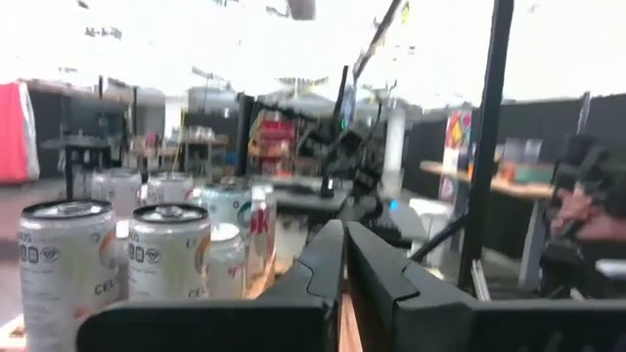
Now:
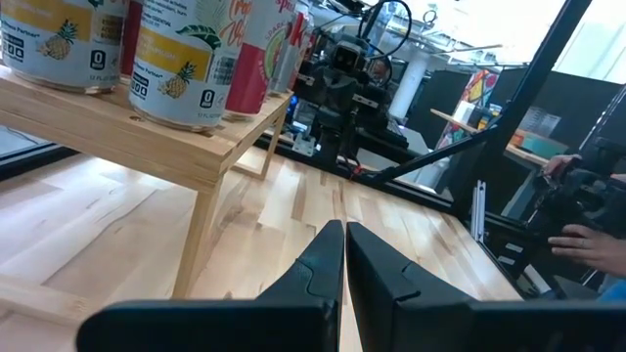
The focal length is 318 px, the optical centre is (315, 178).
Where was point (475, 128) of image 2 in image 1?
[466, 172]
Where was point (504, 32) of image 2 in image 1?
[461, 78]
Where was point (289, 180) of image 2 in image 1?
hidden
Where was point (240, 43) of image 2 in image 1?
hidden
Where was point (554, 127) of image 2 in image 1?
[538, 151]
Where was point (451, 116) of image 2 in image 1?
[441, 166]
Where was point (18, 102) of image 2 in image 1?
out of view
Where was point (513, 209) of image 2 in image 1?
[532, 240]
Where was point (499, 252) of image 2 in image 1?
hidden
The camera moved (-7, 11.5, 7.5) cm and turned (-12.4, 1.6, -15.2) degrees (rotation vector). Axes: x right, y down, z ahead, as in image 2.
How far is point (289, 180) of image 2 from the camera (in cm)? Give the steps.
Same point in image 1: hidden, so can't triangulate
Estimated depth ≈ 61.2 cm
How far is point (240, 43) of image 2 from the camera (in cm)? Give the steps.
Same point in image 1: hidden, so can't triangulate
Estimated depth ≈ 18.5 cm
